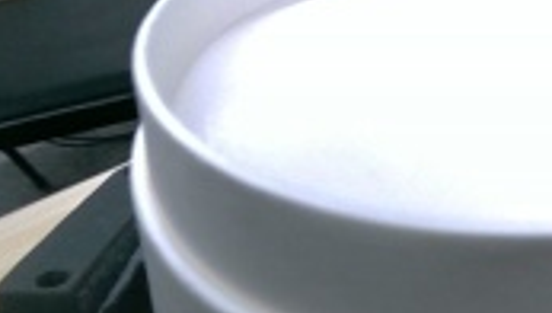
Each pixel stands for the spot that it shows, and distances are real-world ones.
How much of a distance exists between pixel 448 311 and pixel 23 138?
3.374 feet

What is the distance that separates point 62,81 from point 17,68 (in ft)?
0.285

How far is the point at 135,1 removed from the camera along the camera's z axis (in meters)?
1.181

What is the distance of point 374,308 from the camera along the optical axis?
2.03 inches

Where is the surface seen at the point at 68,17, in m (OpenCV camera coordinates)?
(-0.324, -0.223, 1.169)

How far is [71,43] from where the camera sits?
1101mm

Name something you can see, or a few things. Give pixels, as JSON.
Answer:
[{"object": "top cup", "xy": [502, 225]}]

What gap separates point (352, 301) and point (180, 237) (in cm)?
1.8

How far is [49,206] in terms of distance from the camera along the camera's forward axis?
449 millimetres

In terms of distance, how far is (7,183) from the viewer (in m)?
1.558

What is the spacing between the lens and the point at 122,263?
0.259 feet

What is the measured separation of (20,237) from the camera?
432 millimetres

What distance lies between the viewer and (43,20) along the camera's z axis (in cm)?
117.4

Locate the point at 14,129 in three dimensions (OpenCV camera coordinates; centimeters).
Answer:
(-34.5, -3.7, 99.8)

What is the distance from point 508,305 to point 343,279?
0.012m
